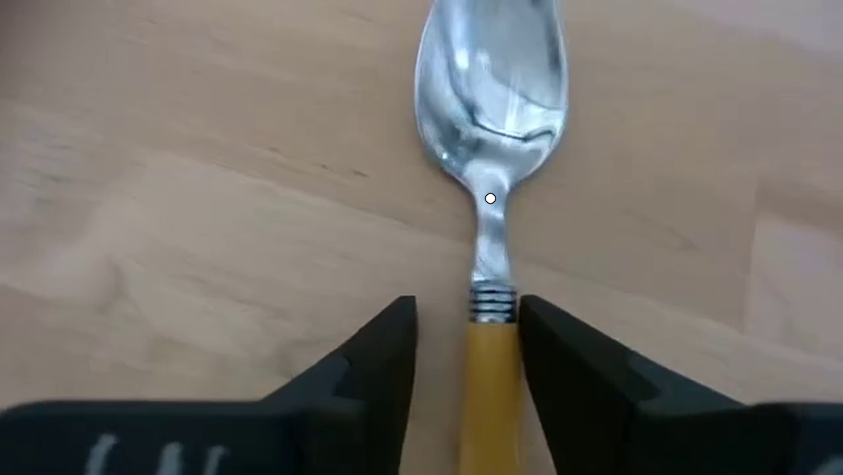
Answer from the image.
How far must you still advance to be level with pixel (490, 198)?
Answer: roughly 0.4 in
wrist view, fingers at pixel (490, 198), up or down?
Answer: up
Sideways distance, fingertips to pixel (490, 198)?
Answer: right 0.3 in
